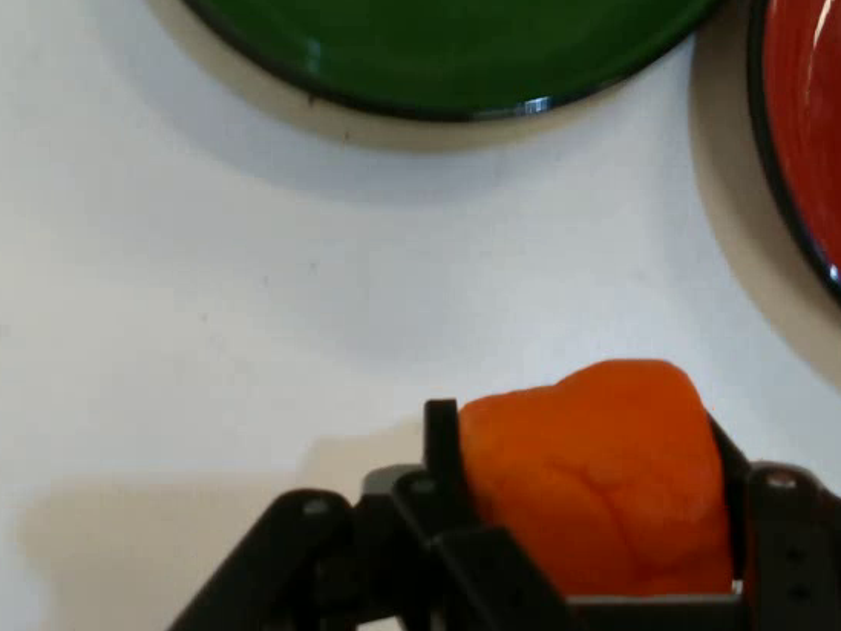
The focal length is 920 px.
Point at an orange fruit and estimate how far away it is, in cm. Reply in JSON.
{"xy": [601, 477], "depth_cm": 14.2}
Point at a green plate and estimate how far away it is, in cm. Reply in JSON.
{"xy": [440, 13], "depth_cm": 32.7}
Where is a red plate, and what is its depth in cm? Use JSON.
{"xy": [823, 121], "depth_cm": 30.7}
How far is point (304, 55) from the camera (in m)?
0.309
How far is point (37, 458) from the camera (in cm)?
30.1
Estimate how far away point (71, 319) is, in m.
0.310
